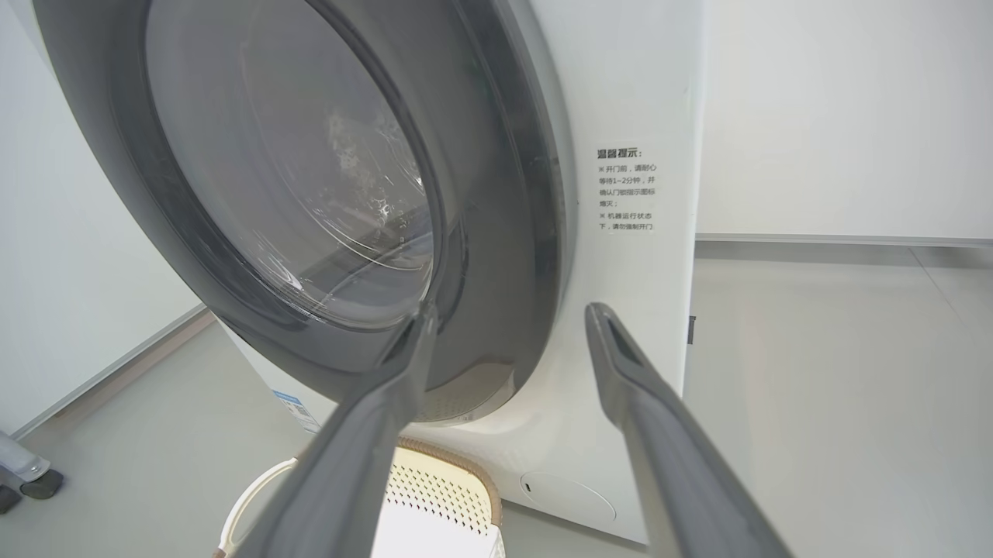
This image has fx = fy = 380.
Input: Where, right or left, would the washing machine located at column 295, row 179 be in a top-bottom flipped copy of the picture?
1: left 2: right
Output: 1
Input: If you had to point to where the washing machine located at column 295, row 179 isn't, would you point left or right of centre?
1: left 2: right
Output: 2
